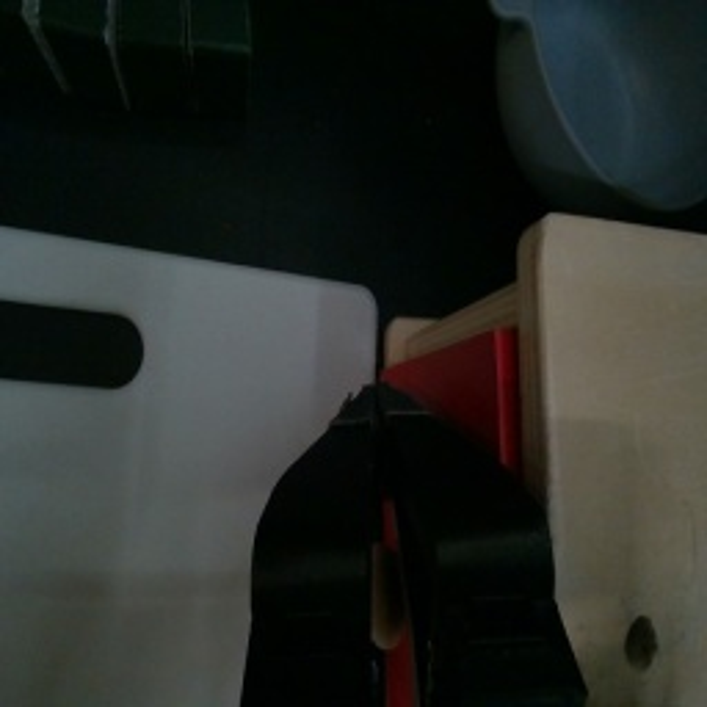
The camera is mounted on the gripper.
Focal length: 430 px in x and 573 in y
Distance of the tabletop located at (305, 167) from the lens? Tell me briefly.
Around 21.3 cm.
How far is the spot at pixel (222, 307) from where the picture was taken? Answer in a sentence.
It's 19.3 cm away.
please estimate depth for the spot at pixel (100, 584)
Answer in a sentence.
That's 16.9 cm.
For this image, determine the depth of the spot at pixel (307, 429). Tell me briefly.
Close to 19.7 cm.
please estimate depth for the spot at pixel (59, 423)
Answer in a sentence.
The depth is 17.2 cm.
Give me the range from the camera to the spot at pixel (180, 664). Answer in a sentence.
It's roughly 17.3 cm from the lens.
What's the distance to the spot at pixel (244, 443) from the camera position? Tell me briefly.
Around 18.9 cm.
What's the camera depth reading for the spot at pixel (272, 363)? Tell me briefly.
19.7 cm or so.
